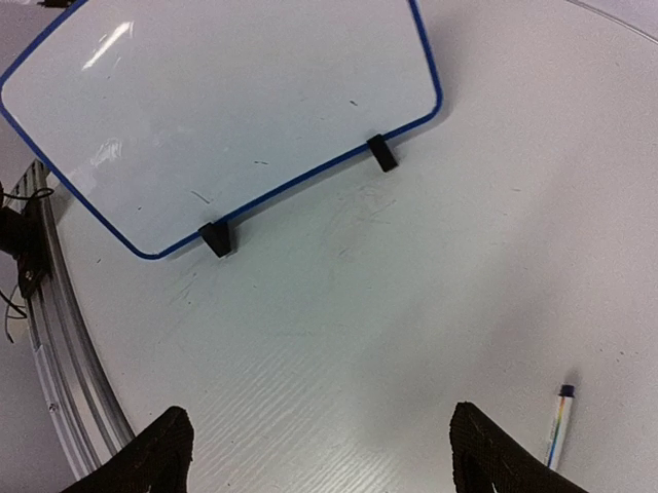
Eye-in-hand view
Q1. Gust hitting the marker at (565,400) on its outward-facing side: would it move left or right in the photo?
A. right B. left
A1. B.

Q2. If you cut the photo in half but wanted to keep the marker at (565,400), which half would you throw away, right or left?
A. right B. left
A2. B.

